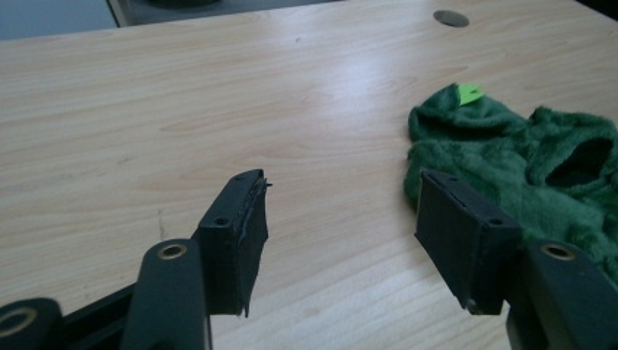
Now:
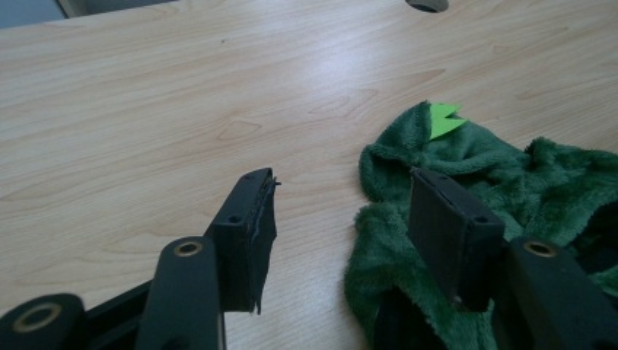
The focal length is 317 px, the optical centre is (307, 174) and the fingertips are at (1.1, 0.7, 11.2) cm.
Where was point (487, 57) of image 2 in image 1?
[501, 60]
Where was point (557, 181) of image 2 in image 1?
[552, 132]
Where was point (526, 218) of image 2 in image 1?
[530, 155]
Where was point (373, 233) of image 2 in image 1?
[423, 157]
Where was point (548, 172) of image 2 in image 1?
[546, 125]
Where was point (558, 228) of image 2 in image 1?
[552, 156]
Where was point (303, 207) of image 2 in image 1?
[367, 147]
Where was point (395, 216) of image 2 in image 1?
[438, 147]
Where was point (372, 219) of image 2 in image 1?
[422, 149]
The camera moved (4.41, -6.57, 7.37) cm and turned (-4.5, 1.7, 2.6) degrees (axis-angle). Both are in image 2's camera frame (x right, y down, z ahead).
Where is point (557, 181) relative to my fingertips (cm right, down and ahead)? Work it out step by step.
In image 1: (552, 132)
Lens distortion: small
Without the rotation = (552, 132) rotated by (4.5, -1.7, -2.6) degrees = (538, 97)
Parallax in y = 97 - 181 = -84 px
Pixels from centre = 97 - 174 = -77 px
Depth = (focal length * move down - pixels from centre * move ahead) / parallax = (317 * (-6.57) - (-77) * 7.37) / (-84) = (-2082.69 - (-567.49)) / (-84) = -1515.2 / (-84) = 18.0 cm
Right of the camera: about 14.4 cm
Down from the camera: about 0.4 cm
Offset = (right, down, depth) - fingertips = (14.4, 0.4, 18.0) - (1.1, 0.7, 11.2) = (13.3, -0.3, 6.8) cm
Between the fingers? no
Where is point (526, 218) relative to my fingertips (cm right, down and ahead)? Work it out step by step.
In image 1: (530, 155)
Lens distortion: small
Without the rotation = (530, 155) rotated by (4.5, -1.7, -2.6) degrees = (517, 121)
Parallax in y = 121 - 218 = -97 px
Pixels from centre = 121 - 174 = -53 px
Depth = (focal length * move down - pixels from centre * move ahead) / parallax = (317 * (-6.57) - (-53) * 7.37) / (-97) = (-2082.69 - (-390.61)) / (-97) = -1692.08 / (-97) = 17.4 cm
Right of the camera: about 12.2 cm
Down from the camera: about 2.4 cm
Offset = (right, down, depth) - fingertips = (12.2, 2.4, 17.4) - (1.1, 0.7, 11.2) = (11.1, 1.7, 6.2) cm
Between the fingers? no
